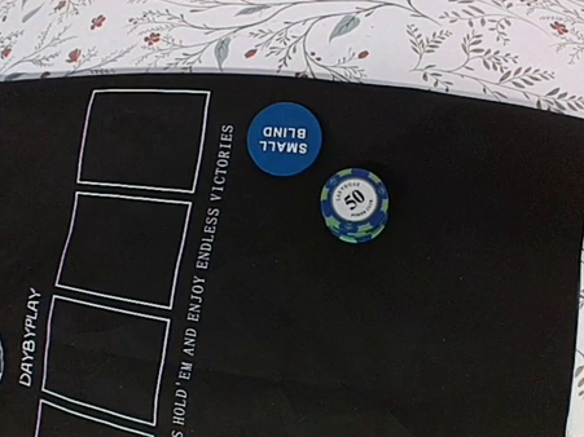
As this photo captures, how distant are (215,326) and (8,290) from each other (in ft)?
0.577

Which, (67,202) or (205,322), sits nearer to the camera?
(205,322)

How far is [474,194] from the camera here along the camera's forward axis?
26.0 centimetres

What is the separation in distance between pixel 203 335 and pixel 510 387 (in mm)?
190

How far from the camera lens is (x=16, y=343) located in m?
0.278

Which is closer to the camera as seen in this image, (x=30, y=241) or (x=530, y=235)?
(x=530, y=235)

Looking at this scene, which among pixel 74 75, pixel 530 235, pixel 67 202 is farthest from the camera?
pixel 74 75

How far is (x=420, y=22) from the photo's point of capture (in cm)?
31.0

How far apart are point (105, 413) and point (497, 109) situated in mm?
329

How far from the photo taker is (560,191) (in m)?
0.245

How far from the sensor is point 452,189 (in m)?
0.263

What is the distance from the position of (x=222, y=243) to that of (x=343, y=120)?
0.364 ft

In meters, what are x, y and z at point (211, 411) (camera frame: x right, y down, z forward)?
(-0.050, 0.116, 0.247)

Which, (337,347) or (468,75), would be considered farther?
(468,75)

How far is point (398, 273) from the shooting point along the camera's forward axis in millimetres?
256

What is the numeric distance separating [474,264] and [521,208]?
1.89 inches

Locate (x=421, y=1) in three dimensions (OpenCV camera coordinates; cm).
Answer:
(10.1, -17.6, 31.6)

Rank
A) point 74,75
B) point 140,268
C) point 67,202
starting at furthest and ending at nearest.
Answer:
point 74,75 → point 67,202 → point 140,268

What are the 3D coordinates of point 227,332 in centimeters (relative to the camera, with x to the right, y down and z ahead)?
(-4.0, 6.9, 26.0)

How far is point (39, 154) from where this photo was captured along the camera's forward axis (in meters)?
0.311

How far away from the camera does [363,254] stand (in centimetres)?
26.2

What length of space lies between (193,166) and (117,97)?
0.276 feet

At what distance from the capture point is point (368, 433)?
231 millimetres
